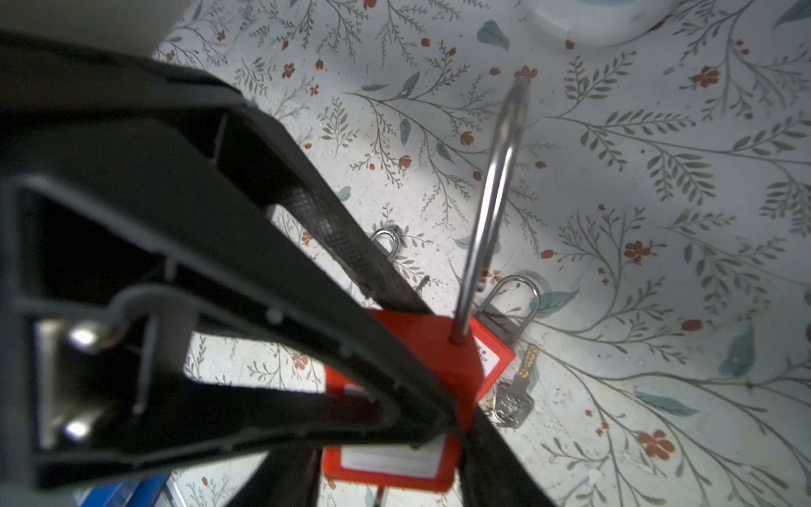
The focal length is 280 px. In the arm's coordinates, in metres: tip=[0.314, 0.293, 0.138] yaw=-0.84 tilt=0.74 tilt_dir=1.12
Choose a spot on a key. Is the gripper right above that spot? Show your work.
Key: pixel (513, 402)
Where the gripper would land: (443, 354)
Offset right in the image ≈ 0.046 m
Offset up in the image ≈ -0.027 m
Image right, in the arm's axes = (cos(yaw), sin(yaw)) = (cos(-0.84), sin(-0.84)) = (0.667, -0.745)
Image up, in the arm's axes = (-sin(yaw), cos(yaw)) = (0.745, 0.667)
Move = offset right · image right + offset up · image up = 0.046 · (0.667, -0.745) + (-0.027) · (0.745, 0.667) = (0.011, -0.052) m
Target = tip + move = (0.314, 0.293) + (0.011, -0.052) = (0.325, 0.241) m
Distance to move = √(0.011² + (-0.052)²) = 0.053 m
Lined up (within 0.02 m)? 0.053 ≥ 0.02, so no
